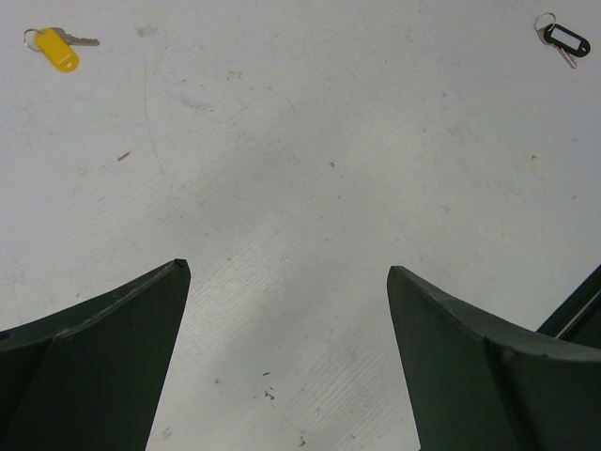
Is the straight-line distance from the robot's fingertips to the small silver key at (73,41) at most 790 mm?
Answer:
Yes
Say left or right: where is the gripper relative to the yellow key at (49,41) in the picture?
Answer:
Right
